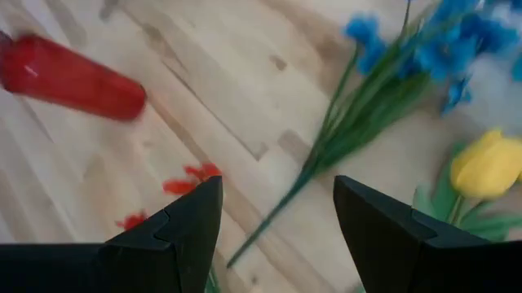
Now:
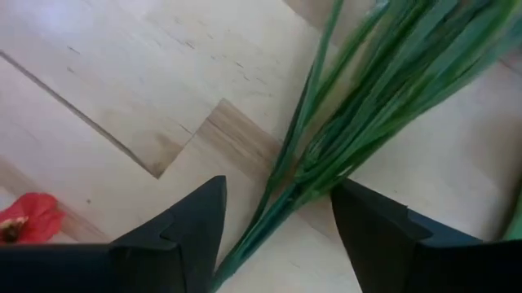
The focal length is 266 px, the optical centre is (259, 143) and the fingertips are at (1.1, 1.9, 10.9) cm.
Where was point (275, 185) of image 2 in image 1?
[307, 164]
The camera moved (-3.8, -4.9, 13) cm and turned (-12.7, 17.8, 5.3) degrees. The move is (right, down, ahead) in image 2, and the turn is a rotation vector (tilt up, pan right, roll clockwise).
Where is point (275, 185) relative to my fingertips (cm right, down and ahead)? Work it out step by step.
Match in image 1: (307, 164)
Lens distortion: small
Corrected for the turn = (307, 164) rotated by (12.7, -17.8, -5.3) degrees = (222, 104)
Parallax in y = 104 − 185 = -81 px
Pixels from centre = 104 − 143 = -39 px
Depth = (focal length × move down − pixels from centre × move ahead) / parallax = (266 × (-4.9) − (-39) × 13) / (-81) = (-1303.4 − (-507)) / (-81) = -796.4 / (-81) = 9.8 cm
Right of the camera = (x − centre x) × depth / focal length = (275 − 259) × 9.8 / 266 = 0.6 cm
Down from the camera = (y − centre y) × depth / focal length = (185 − 143) × 9.8 / 266 = 1.5 cm
Offset = (right, down, depth) − fingertips = (0.6, 1.5, 9.8) − (1.1, 1.9, 10.9) = (-0.5, -0.4, -1.1) cm
Would the fingertips close on that exact spot? yes
